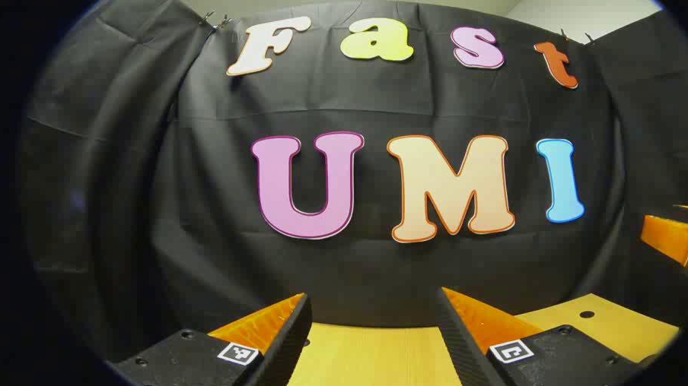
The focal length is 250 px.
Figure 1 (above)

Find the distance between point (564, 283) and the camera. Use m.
0.508
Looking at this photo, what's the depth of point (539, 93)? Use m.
0.530
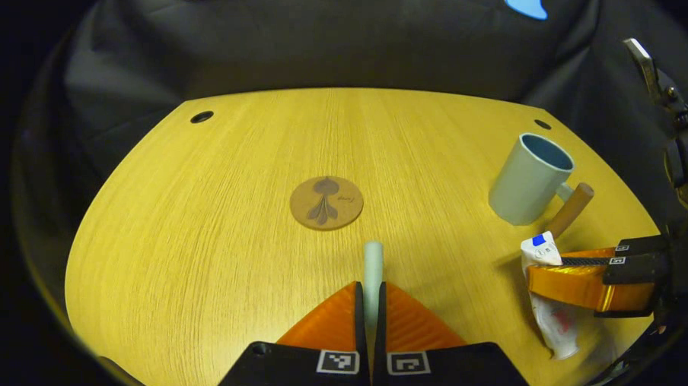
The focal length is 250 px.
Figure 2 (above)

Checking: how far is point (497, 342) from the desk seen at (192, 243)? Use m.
0.313
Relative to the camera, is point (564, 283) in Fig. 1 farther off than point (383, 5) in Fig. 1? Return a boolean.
false
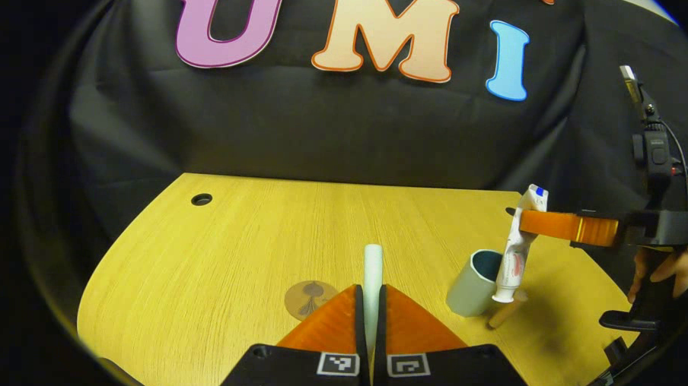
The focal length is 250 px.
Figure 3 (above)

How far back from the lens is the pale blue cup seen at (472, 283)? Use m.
0.256
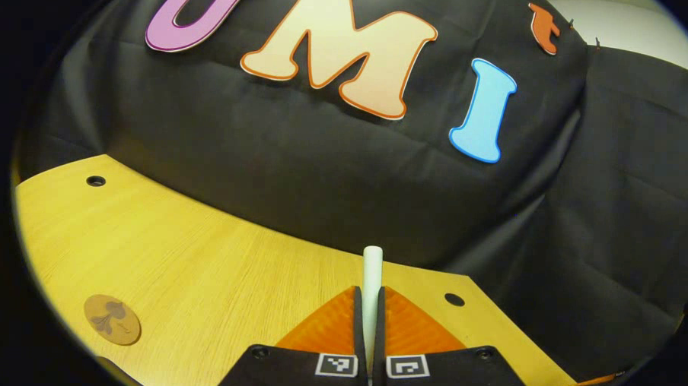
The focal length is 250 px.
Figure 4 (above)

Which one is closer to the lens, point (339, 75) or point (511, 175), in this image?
point (339, 75)
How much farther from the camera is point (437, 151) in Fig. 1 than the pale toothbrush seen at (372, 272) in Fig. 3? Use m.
0.431
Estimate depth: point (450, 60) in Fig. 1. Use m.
0.588
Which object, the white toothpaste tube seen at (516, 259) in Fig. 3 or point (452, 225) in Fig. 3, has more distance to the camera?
point (452, 225) in Fig. 3
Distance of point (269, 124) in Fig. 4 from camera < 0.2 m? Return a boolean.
false
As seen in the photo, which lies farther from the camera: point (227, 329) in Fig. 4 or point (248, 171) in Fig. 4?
point (248, 171) in Fig. 4
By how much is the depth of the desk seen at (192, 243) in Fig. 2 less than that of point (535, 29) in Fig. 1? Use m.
0.307
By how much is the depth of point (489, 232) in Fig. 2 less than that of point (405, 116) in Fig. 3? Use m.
0.335
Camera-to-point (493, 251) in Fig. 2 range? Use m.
0.219
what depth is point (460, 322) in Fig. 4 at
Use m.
0.395
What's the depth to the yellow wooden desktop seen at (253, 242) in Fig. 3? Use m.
0.404
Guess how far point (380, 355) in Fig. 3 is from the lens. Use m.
0.071
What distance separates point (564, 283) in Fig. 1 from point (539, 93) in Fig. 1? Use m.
0.741
